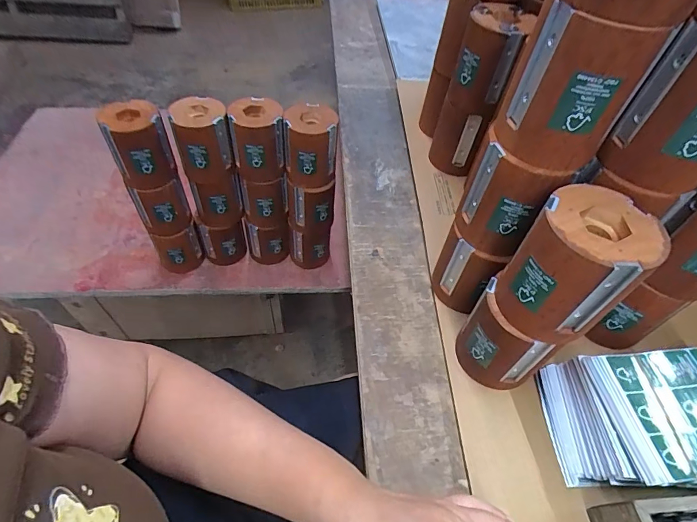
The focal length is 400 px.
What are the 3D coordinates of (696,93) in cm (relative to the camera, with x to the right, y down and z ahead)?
(21.6, -10.4, 24.7)

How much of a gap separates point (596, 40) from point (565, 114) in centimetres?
4.7

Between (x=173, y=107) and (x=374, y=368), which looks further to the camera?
(x=173, y=107)

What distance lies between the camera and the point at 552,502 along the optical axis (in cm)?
34.2

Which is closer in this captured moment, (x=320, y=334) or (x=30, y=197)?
(x=30, y=197)

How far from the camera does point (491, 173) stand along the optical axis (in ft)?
1.089

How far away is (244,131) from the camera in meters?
0.566

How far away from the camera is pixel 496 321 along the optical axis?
339mm

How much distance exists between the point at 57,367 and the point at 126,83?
2273 millimetres

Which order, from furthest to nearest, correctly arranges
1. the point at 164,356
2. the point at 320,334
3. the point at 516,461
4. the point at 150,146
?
the point at 320,334 > the point at 150,146 > the point at 516,461 > the point at 164,356

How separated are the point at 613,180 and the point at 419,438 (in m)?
0.275

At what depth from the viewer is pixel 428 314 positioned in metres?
0.462

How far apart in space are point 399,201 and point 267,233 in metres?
0.265

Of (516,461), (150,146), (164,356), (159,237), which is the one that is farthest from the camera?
(159,237)

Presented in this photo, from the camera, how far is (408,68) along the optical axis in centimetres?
85.7

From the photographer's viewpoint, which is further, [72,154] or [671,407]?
[72,154]

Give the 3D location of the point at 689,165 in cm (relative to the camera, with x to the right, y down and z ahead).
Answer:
(23.5, -6.6, 27.4)

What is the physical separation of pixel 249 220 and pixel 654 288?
0.575 metres

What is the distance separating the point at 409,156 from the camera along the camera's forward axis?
0.635 meters

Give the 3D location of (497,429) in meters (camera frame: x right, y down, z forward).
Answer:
(0.143, 0.161, 0.380)

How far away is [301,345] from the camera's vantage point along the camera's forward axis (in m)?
1.168

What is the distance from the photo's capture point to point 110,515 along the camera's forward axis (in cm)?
19.1

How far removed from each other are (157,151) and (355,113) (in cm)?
33.8
